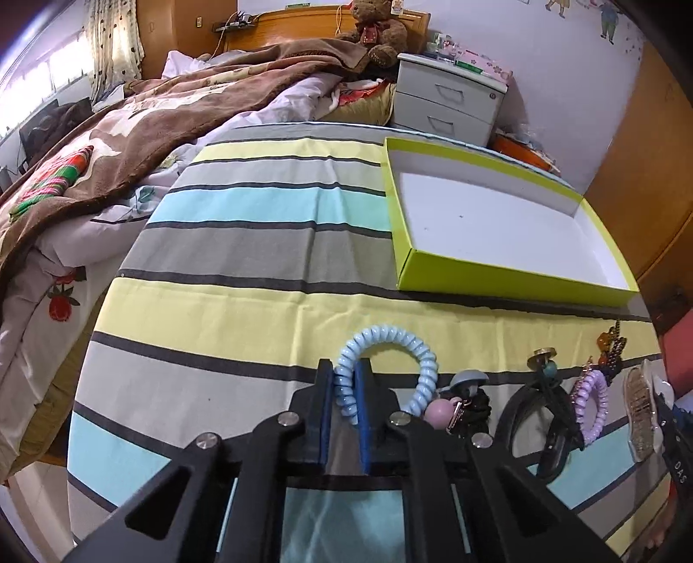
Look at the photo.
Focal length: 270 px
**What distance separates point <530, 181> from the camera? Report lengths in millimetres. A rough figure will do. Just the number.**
228

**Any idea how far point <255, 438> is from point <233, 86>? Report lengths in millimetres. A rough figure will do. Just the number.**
1003

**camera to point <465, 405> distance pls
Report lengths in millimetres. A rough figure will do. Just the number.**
109

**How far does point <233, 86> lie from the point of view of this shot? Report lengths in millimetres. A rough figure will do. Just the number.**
631

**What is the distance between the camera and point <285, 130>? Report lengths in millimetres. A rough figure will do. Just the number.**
279

